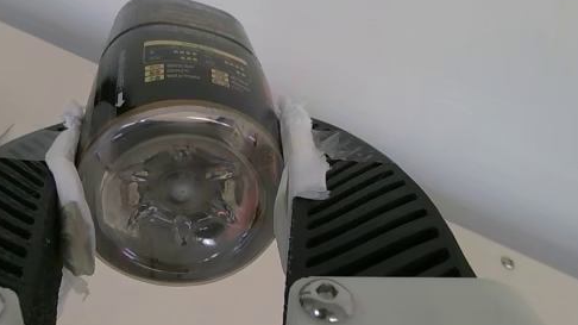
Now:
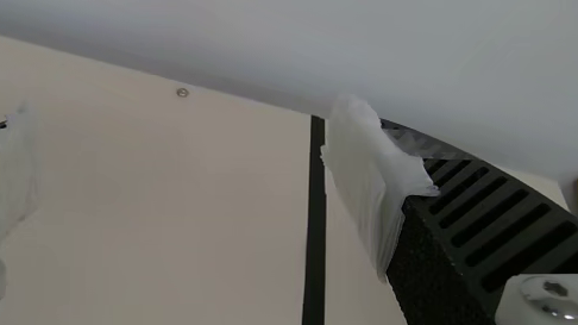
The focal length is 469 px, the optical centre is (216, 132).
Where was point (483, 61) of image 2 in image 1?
out of view
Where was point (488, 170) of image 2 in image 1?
on the gripper
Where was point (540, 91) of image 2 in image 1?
out of view
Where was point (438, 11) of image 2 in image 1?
out of view
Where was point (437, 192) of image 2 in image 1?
on the gripper
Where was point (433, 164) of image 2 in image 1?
on the gripper
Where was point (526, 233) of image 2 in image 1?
on the gripper
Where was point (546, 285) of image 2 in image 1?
on the gripper
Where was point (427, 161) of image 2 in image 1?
on the gripper
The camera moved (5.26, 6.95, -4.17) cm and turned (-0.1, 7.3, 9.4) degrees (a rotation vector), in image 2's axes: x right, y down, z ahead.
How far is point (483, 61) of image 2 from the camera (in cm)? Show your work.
Same point in image 1: out of view, so can't triangulate
Depth by eye ≈ 53.8 cm
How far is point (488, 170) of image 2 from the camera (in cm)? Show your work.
Same point in image 1: it moves with the camera, so can't triangulate
Depth by eye ≈ 8.7 cm
